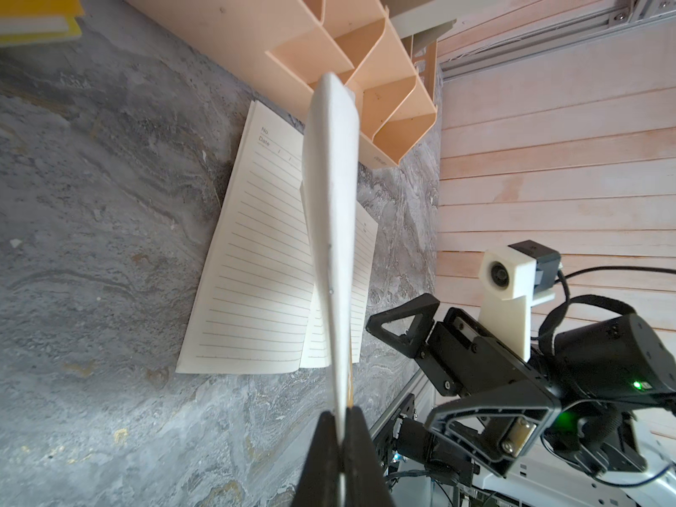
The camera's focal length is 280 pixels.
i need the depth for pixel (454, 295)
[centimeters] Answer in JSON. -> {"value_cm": 77.8}
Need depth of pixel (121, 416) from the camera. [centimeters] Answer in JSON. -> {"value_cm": 16.9}
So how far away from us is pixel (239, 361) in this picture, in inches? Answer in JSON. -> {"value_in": 9.4}
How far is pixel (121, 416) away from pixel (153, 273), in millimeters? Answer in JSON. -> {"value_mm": 81}
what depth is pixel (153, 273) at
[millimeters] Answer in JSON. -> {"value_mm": 182}
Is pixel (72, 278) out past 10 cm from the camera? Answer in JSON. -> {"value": true}
